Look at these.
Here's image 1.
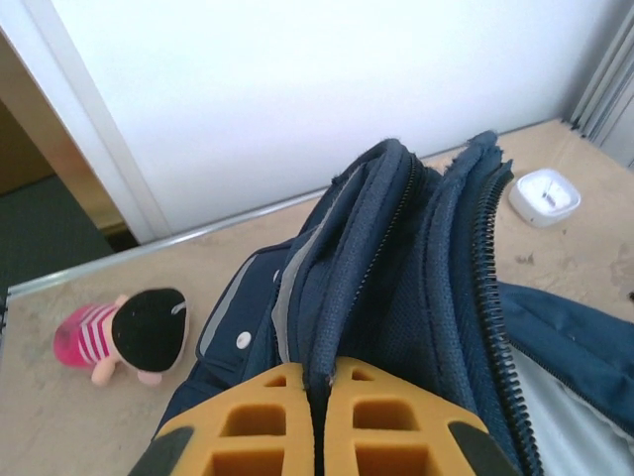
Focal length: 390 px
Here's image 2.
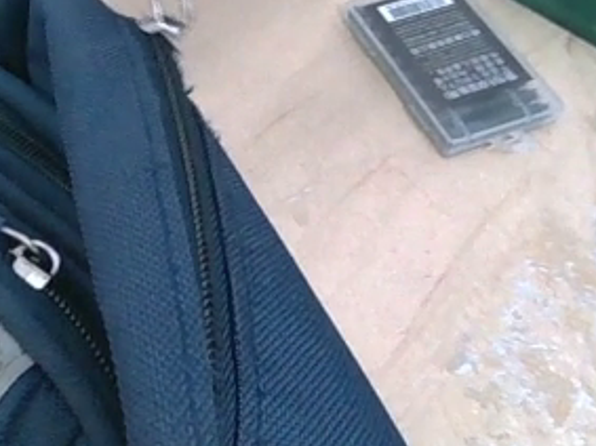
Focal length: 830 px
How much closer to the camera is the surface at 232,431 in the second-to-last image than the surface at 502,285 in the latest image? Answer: 247 mm
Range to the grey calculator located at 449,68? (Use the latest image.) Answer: 369 mm
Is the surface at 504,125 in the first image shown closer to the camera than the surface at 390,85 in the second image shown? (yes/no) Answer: no
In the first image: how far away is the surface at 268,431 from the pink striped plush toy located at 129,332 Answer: 469 mm
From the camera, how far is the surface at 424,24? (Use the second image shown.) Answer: 383 mm
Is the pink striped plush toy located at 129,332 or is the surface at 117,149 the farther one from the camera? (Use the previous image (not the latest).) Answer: the surface at 117,149
